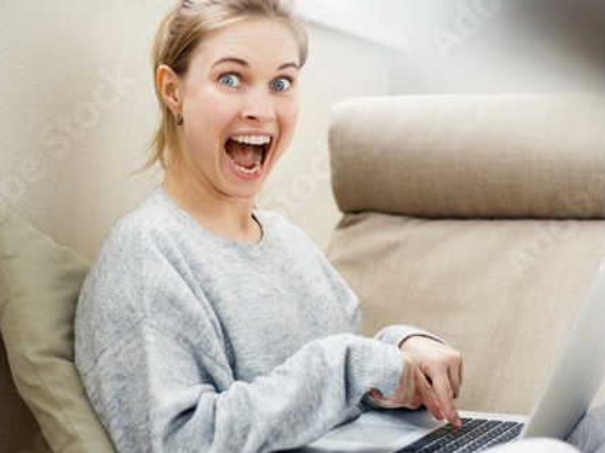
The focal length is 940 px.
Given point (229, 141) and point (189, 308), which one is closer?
point (189, 308)

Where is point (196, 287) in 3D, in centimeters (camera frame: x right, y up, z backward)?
(-13, -8, -116)

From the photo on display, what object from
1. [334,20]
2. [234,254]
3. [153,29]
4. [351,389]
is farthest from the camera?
[334,20]

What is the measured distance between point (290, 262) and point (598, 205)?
1.96 ft

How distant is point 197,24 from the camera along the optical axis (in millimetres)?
1279

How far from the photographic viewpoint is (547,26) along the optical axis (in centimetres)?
57

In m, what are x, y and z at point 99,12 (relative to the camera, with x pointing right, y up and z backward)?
(-0.30, 0.32, -1.41)

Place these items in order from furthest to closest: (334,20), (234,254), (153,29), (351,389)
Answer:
(334,20)
(153,29)
(234,254)
(351,389)

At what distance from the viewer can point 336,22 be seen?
2.12 m

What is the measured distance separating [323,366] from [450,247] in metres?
0.73

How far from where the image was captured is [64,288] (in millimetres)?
1230

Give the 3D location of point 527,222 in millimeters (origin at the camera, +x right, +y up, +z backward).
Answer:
(404, 6, -1705)

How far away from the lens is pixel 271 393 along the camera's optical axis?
3.44ft

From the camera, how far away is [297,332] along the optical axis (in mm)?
1285

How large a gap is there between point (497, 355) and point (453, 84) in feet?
3.40

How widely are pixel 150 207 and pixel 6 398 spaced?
33cm

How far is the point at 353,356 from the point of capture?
42.6 inches

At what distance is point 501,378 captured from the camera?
1597 mm

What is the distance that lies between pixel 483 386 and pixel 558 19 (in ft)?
3.71

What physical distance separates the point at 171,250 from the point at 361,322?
64cm

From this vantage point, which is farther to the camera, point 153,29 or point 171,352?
point 153,29

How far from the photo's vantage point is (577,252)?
164cm

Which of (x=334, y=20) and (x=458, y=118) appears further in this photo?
(x=334, y=20)
